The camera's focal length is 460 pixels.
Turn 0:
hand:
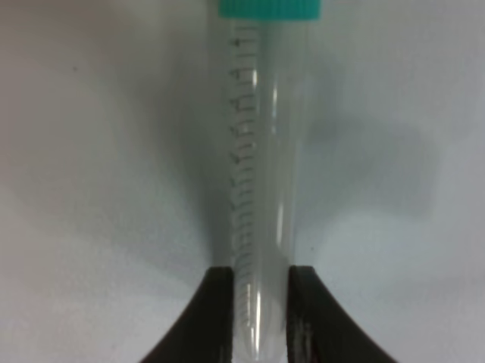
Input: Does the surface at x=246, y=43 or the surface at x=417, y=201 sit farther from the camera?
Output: surface at x=417, y=201
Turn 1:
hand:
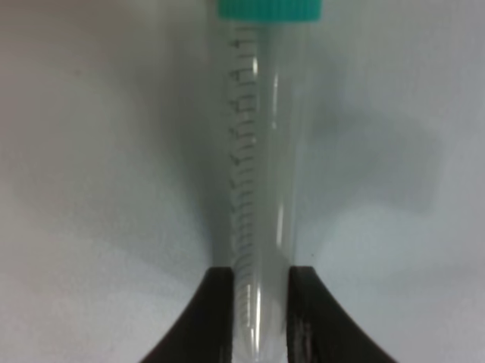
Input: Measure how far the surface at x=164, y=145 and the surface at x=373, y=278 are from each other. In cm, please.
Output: 7.0
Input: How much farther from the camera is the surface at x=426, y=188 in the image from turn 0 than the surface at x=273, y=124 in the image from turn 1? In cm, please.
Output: 2.3
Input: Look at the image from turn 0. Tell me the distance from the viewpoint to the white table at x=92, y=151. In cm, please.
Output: 12.1
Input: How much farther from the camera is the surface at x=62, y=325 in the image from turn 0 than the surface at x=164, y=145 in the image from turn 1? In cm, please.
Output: 2.4
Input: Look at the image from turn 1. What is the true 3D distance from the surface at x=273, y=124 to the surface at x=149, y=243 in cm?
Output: 4.6
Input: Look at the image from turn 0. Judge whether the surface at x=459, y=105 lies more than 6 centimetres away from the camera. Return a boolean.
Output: True
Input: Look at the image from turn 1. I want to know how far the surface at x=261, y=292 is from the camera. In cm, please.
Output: 12.2
